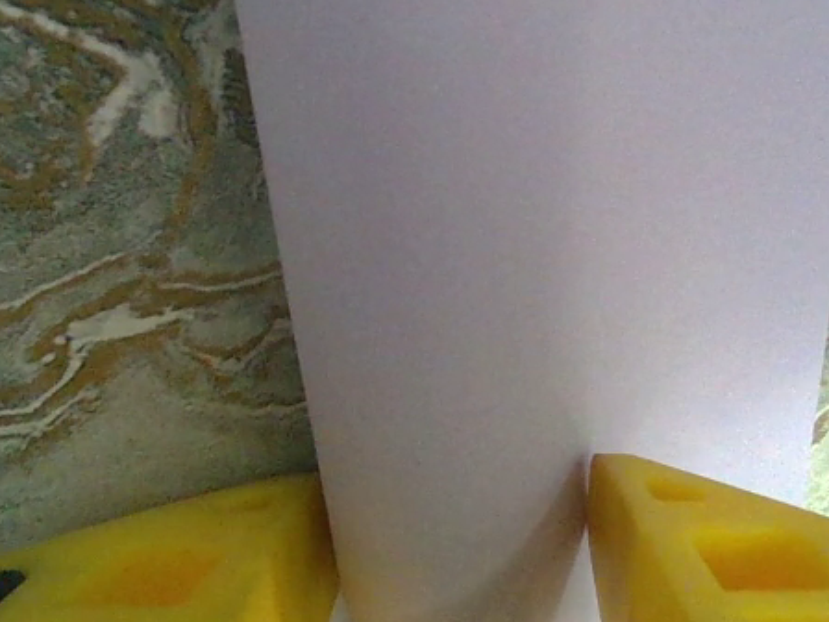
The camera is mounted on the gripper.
The paper at pixel (554, 17): lateral and vertical shift needed to align the TCP?
right 1cm; up 6cm
the depth at the paper at pixel (554, 17)?
approximately 7cm
